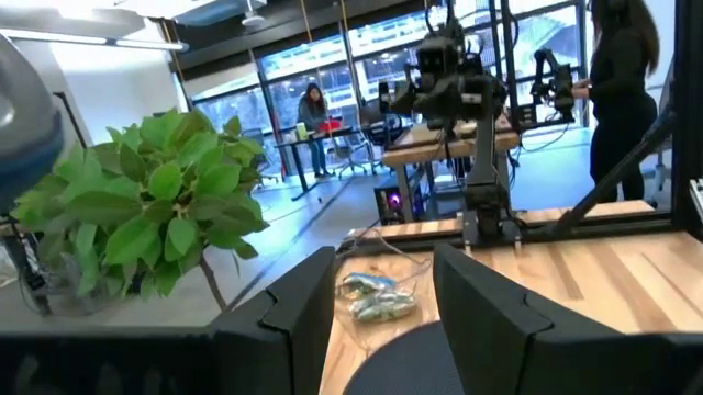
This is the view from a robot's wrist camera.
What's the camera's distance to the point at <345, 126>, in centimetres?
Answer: 461.4 centimetres
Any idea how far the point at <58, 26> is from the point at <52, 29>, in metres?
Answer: 0.074 metres
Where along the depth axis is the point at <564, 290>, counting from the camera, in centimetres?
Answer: 61.7 centimetres
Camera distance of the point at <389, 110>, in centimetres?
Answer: 60.5 centimetres
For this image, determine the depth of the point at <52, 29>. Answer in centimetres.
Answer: 377.9 centimetres
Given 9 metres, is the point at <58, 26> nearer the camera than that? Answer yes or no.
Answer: yes
